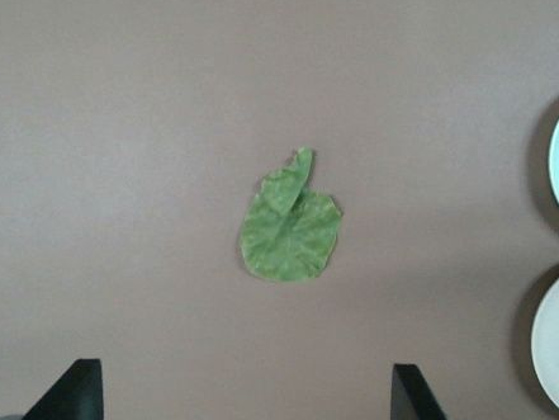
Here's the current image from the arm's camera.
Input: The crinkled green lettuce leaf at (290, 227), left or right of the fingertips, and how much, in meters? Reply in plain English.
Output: Measured left/right from the fingertips, the crinkled green lettuce leaf at (290, 227) sits 0.023 m to the right.
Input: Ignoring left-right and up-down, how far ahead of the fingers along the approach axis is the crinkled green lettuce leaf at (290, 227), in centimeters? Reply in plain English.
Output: The along-axis distance from the fingertips to the crinkled green lettuce leaf at (290, 227) works out to 38.3 cm.
